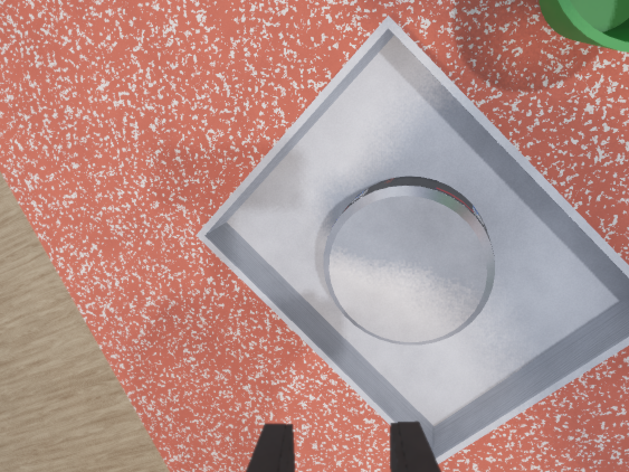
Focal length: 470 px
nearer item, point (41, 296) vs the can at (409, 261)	The can at (409, 261)
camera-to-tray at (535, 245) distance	247 mm
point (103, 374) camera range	1237 mm
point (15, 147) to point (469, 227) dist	290 mm
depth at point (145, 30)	271 mm
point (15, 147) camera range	316 mm
